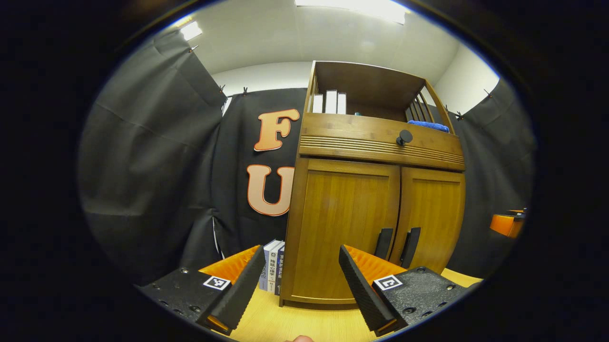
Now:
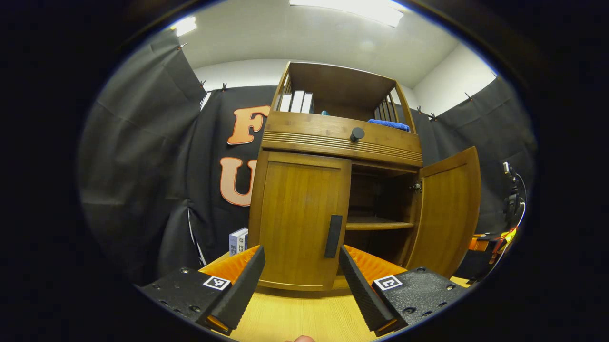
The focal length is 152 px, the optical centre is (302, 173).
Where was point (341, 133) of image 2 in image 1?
[385, 136]
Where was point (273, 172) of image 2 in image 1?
[315, 180]
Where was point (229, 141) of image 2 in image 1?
[256, 148]
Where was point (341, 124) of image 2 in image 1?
[384, 126]
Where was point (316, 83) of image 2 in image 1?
[346, 83]
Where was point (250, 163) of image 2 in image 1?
[280, 171]
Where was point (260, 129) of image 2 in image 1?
[288, 134]
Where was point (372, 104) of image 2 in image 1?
[402, 104]
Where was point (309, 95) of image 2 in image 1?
[343, 95]
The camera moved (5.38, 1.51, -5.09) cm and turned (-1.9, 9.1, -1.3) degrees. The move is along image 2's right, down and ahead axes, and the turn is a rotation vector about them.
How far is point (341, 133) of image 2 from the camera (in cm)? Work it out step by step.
In image 1: (385, 136)
Lens distortion: too large to triangulate
Depth by eye ≈ 44.1 cm
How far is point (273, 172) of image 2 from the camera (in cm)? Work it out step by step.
In image 1: (315, 180)
Lens distortion: small
Without the rotation = (315, 180) rotated by (1.9, -9.1, 1.3) degrees = (291, 175)
Parallax in x = 291 - 273 = 18 px
Pixels from centre = 291 - 302 = -11 px
Depth = (focal length × move right - pixels from centre × move ahead) / parallax = (152 × 5.38 - (-11) × (-5.09)) / 18 = (817.76 - 55.99) / 18 = 761.77 / 18 = 42.3 cm
